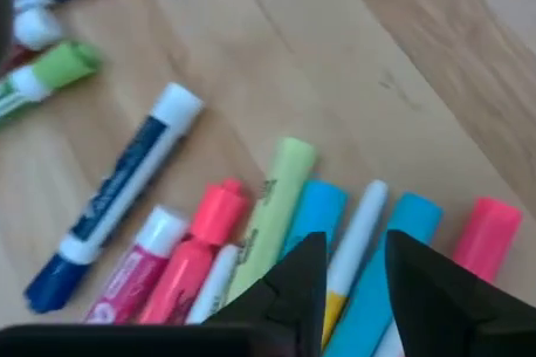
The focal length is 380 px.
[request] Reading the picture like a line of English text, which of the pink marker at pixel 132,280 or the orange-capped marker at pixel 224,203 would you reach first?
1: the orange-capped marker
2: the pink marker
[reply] 2
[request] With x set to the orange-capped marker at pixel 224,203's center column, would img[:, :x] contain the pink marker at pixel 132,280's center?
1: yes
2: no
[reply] 1
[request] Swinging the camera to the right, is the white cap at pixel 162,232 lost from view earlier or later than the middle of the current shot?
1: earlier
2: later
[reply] 1
